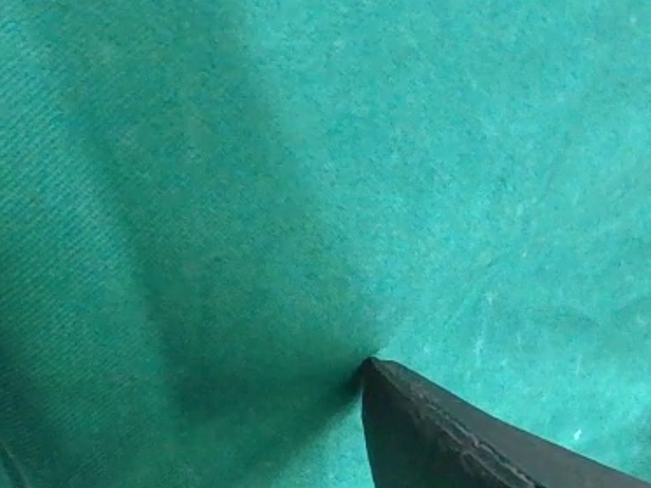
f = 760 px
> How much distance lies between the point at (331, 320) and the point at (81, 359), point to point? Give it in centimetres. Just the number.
5.2
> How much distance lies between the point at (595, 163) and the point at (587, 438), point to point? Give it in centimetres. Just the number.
8.5
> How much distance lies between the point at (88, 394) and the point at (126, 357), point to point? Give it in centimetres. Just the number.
0.9
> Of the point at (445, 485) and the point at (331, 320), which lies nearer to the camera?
point at (445, 485)
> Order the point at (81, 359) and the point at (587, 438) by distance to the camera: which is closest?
point at (81, 359)
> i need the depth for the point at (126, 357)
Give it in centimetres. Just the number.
12.2
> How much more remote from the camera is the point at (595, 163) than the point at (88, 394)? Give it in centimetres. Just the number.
8.7
